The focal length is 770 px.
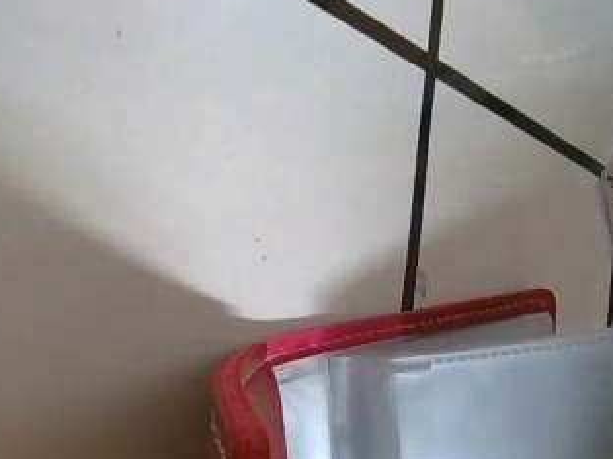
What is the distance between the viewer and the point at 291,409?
0.390 ft

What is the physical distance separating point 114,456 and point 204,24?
6.5 centimetres

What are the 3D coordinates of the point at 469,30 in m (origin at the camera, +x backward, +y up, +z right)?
(-0.176, 0.042, 0.034)

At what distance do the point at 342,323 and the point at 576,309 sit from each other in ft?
0.334

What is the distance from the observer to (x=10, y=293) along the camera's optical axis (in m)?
0.092

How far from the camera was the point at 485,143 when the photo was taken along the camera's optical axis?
0.588ft

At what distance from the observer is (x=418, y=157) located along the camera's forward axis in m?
0.160

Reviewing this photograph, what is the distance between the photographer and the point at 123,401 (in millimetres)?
104

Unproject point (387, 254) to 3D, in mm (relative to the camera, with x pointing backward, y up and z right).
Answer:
(-151, -5, 15)

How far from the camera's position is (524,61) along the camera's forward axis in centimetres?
19.4

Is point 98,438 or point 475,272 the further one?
point 475,272

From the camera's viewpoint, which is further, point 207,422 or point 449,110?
point 449,110

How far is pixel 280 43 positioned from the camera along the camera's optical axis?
131 mm

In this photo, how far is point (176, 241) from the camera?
4.44 inches

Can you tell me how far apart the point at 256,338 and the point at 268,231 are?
1.8cm

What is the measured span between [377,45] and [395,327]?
53 mm

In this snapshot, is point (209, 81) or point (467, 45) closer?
point (209, 81)

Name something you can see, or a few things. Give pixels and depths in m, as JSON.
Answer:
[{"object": "red wallet", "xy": [241, 448], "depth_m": 0.076}]
